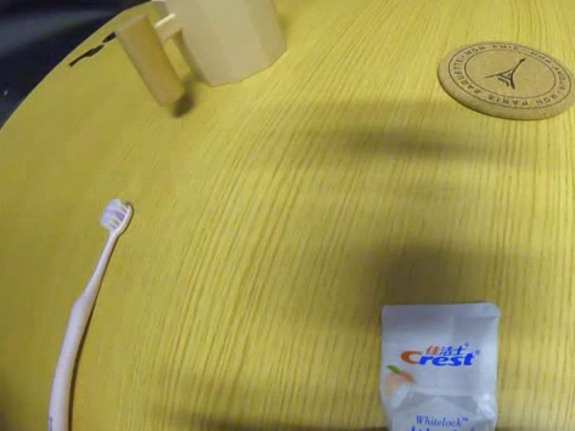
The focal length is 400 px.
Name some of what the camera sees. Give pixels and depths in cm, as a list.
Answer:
- white toothpaste tube (439, 401): 11.5 cm

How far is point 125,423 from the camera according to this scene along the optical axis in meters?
0.174

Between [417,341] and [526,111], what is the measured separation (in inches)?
6.78

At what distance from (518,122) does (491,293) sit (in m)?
0.124

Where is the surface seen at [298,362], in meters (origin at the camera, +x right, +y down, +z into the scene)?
(0.002, 0.071, 0.160)

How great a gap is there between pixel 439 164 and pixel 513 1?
0.254 m

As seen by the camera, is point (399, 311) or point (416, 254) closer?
point (399, 311)

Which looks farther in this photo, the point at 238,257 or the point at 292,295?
the point at 238,257

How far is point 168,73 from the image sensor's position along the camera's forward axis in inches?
9.79

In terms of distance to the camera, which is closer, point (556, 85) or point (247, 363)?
point (247, 363)

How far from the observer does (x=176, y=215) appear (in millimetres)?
230

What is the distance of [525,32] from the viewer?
246mm

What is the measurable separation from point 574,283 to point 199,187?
0.212 meters

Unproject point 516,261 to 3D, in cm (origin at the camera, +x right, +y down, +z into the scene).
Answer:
(10.1, 2.2, 15.1)

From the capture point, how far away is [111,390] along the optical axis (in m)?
0.187

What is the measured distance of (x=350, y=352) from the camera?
0.508 feet

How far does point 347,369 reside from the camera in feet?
0.496

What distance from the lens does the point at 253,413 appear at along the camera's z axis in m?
0.154
